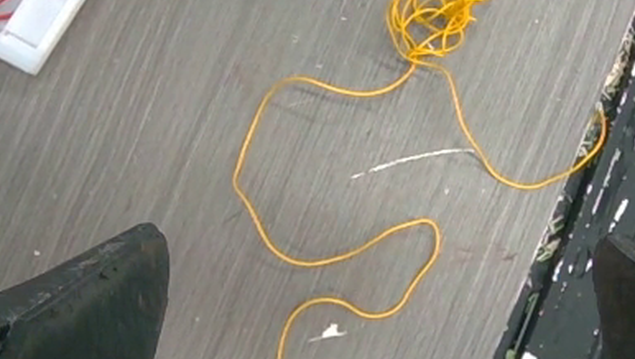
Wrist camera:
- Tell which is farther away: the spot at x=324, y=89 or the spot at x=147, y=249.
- the spot at x=324, y=89
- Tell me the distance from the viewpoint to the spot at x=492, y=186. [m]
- ~0.447 m
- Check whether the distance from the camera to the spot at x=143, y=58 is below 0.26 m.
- no
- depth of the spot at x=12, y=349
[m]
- ~0.093 m
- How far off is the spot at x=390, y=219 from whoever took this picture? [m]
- ~0.450 m
